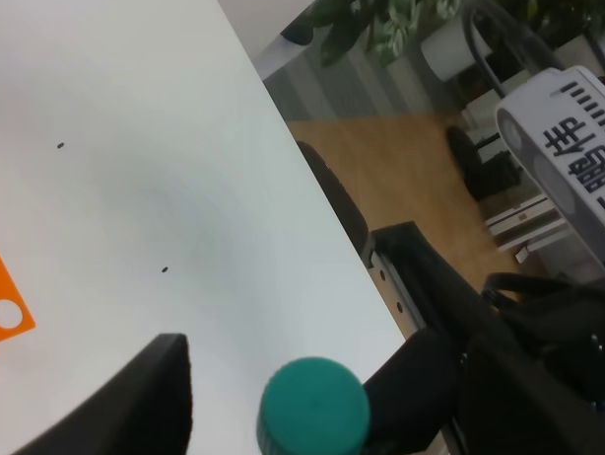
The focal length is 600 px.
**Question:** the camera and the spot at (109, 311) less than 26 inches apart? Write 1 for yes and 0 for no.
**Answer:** 1

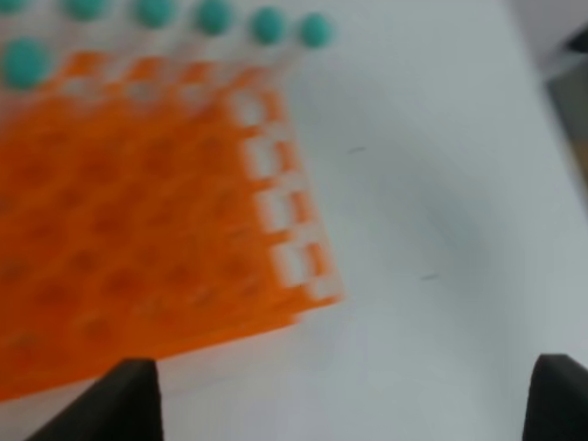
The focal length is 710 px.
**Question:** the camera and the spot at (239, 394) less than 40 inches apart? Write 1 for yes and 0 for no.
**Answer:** 1

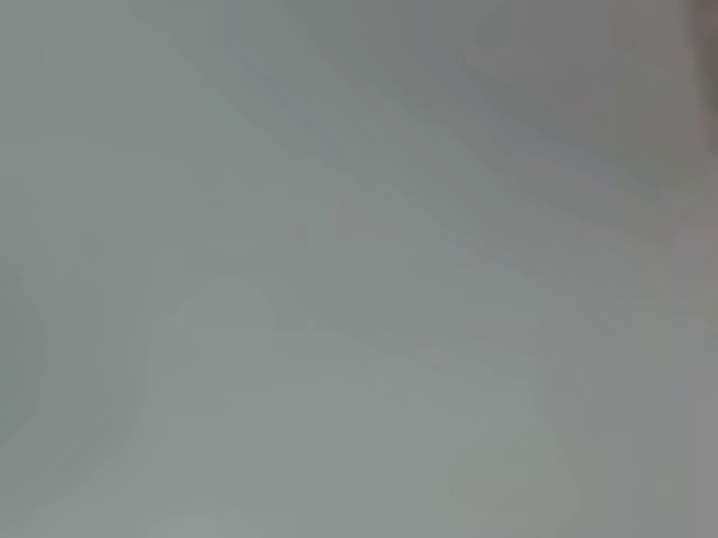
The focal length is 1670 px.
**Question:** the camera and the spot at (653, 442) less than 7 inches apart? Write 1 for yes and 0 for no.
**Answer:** 0

